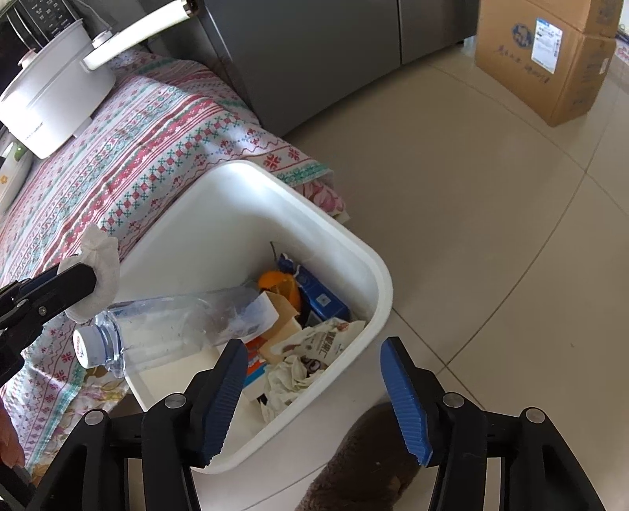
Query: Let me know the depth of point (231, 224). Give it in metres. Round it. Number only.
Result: 0.31
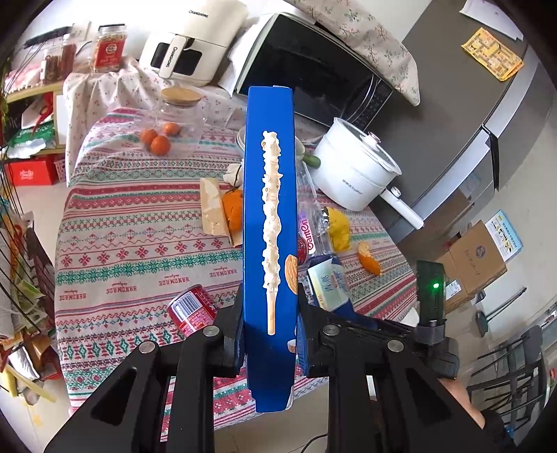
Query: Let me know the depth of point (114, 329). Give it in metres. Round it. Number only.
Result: 0.17
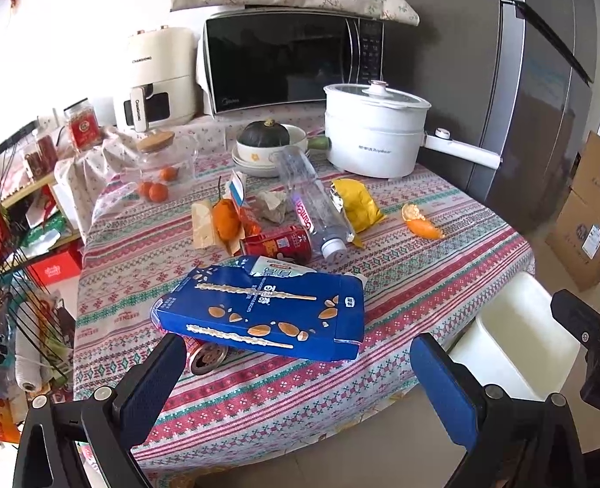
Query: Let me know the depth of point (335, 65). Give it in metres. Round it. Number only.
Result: 0.58
